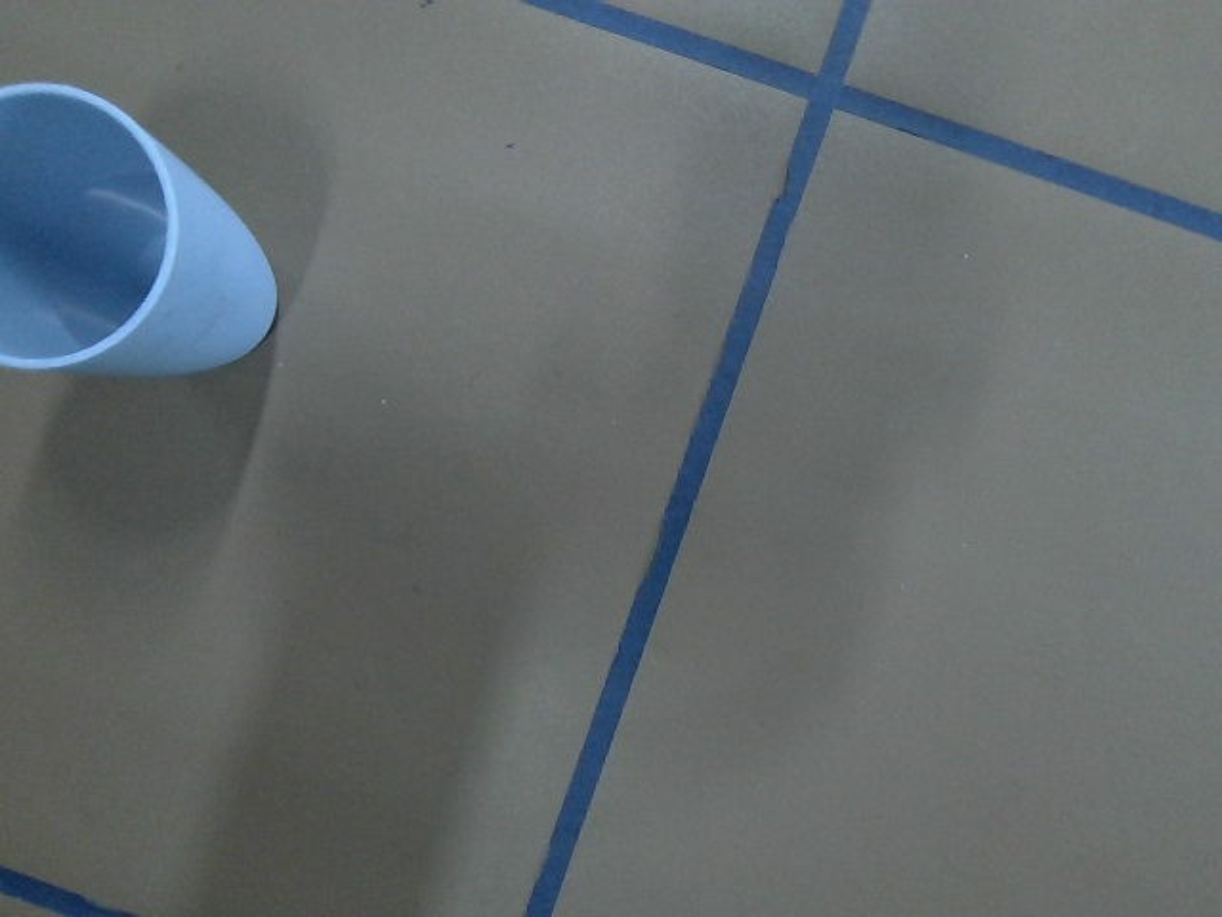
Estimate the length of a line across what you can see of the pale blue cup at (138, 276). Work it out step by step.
True size ≈ 7.2 cm
Opposite edges: (138, 125), (138, 373)
Size in pixels = 373 - 125 = 248 px
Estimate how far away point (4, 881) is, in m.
0.34
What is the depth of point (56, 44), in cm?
34.4
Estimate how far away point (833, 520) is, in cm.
34.1
